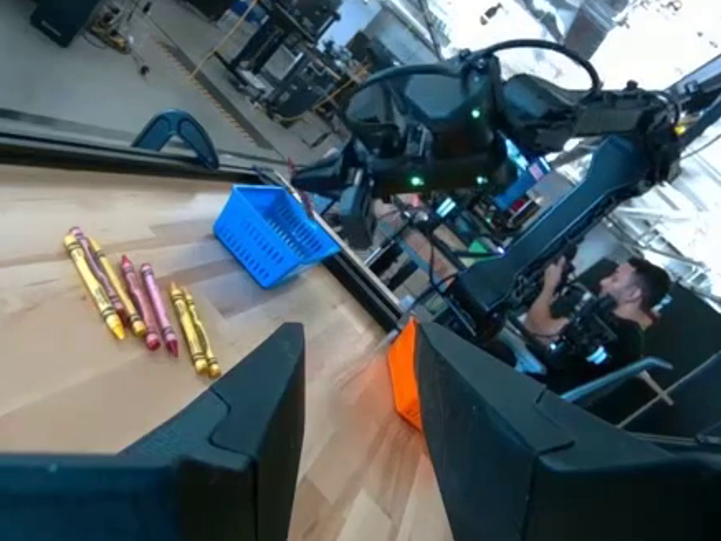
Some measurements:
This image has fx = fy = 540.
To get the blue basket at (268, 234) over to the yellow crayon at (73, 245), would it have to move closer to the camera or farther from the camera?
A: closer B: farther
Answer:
A: closer
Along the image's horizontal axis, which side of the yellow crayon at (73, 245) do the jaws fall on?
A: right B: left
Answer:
A: right
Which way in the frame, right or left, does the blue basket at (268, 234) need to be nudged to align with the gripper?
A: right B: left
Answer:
A: right
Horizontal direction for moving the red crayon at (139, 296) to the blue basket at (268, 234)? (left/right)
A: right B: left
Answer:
A: right
